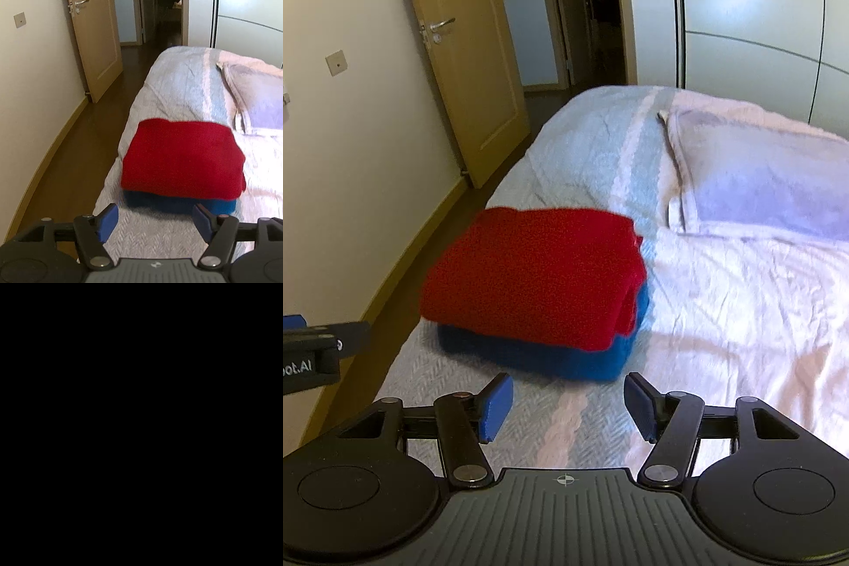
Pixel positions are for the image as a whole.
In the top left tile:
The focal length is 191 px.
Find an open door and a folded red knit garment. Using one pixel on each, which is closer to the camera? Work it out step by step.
Open door: at (98, 48), depth ≈ 148.9 cm
Folded red knit garment: at (182, 158), depth ≈ 40.5 cm
Depths: 40.5 < 148.9
Answer: folded red knit garment
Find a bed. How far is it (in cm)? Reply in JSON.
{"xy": [175, 83], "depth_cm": 75.6}
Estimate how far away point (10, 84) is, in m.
0.795
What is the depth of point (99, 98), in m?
1.770
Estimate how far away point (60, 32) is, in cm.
104.0
